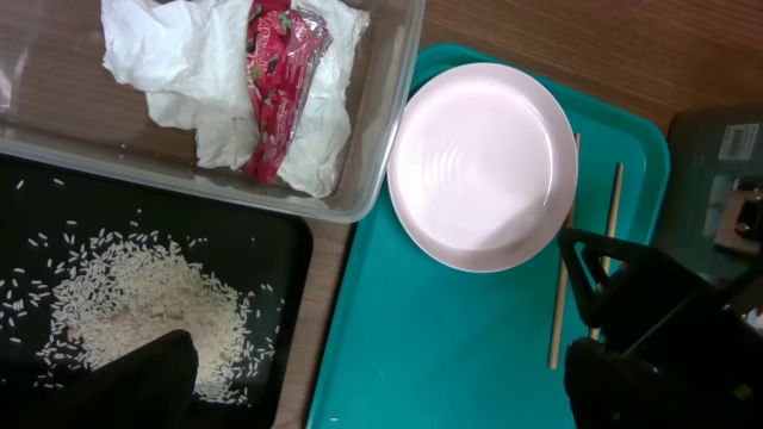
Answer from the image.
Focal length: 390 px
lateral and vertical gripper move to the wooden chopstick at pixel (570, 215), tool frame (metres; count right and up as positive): +0.190, -0.099
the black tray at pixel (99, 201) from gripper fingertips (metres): 0.297
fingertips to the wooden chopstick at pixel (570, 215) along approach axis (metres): 0.280
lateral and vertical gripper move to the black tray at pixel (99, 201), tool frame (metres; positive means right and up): -0.217, -0.048
